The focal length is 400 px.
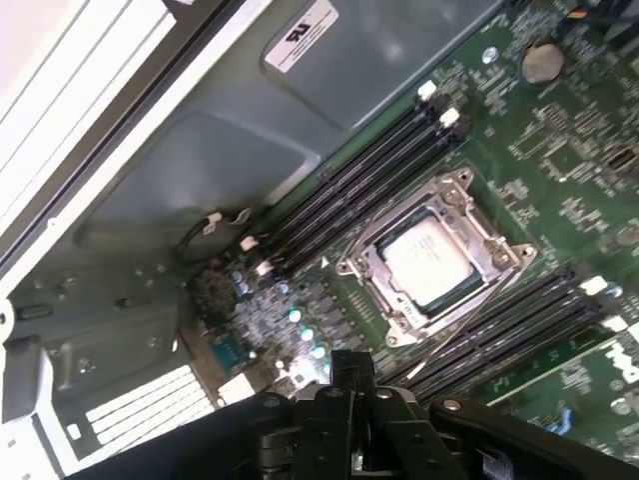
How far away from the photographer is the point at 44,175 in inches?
5.49

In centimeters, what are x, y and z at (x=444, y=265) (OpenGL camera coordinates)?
(7.2, -1.2, -23.0)

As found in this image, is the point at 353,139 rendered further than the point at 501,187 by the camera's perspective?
Yes

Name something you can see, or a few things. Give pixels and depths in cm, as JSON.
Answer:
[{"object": "green motherboard", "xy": [558, 151], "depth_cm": 21.3}, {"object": "cpu", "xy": [430, 262], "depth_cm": 23.2}]

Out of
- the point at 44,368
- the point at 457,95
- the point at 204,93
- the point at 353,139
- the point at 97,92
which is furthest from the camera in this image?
the point at 97,92

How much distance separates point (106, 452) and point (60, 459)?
0.022 metres

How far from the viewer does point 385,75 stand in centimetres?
21.2

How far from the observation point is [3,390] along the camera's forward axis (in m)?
0.160

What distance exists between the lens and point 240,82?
14.7 centimetres

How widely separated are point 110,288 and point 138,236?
0.035m

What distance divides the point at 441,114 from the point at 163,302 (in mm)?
198

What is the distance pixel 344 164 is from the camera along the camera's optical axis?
0.252 m

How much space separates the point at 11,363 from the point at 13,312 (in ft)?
0.076

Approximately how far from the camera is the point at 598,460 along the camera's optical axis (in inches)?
3.21

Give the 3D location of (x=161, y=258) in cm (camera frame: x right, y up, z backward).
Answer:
(-9.8, -0.8, -24.1)

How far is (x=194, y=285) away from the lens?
303 mm

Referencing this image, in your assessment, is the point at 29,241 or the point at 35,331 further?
the point at 35,331

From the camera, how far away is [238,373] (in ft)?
0.908
